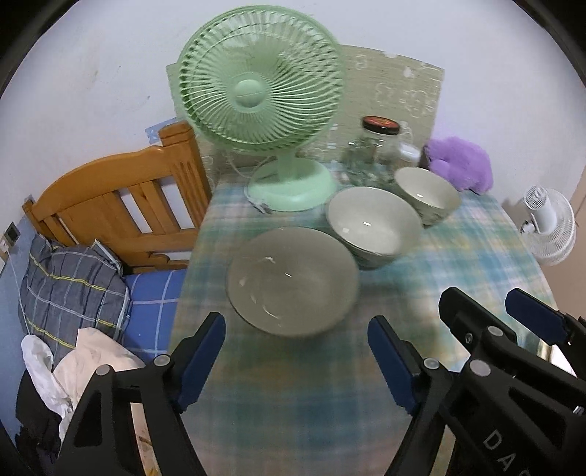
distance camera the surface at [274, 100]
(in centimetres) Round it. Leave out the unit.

20

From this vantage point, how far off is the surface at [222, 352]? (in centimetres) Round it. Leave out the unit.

23

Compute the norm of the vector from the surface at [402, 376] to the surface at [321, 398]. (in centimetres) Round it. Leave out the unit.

16

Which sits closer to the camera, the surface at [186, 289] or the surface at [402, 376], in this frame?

surface at [402, 376]

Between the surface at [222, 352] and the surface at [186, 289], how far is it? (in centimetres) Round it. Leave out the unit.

11

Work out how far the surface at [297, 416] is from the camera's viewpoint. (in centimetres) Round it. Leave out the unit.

18

